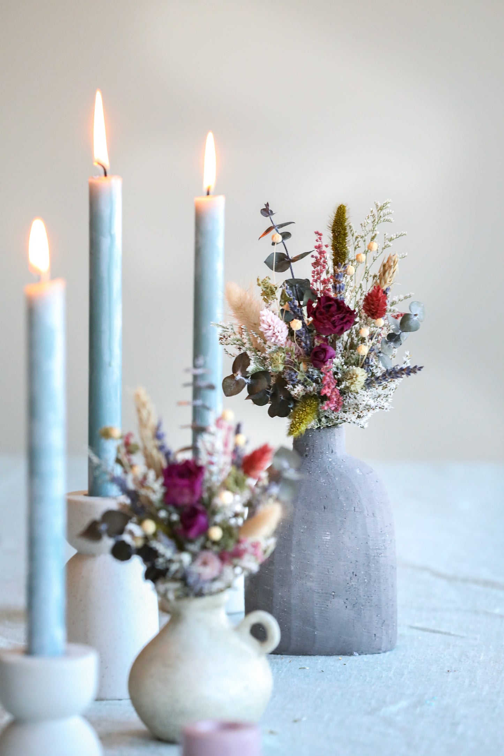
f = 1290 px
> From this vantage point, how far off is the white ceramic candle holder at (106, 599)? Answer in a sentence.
Along the camera's viewing axis, the white ceramic candle holder at (106, 599) is 34.3 in out.
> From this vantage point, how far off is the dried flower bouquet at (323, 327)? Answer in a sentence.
Along the camera's viewing axis, the dried flower bouquet at (323, 327) is 35.4 in out.
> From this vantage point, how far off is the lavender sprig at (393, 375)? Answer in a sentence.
Along the camera's viewing axis, the lavender sprig at (393, 375) is 36.8 in out.
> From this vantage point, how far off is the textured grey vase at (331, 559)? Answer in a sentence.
Along the camera's viewing axis, the textured grey vase at (331, 559) is 37.2 in out.
